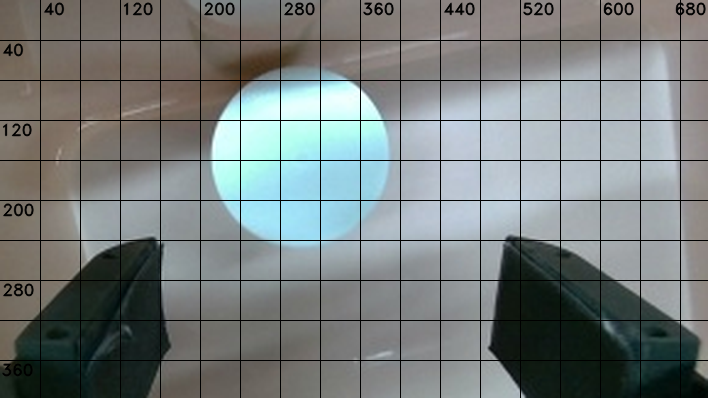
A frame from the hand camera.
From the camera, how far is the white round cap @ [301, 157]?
11.7 cm
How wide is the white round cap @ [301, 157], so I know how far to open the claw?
3.9 cm
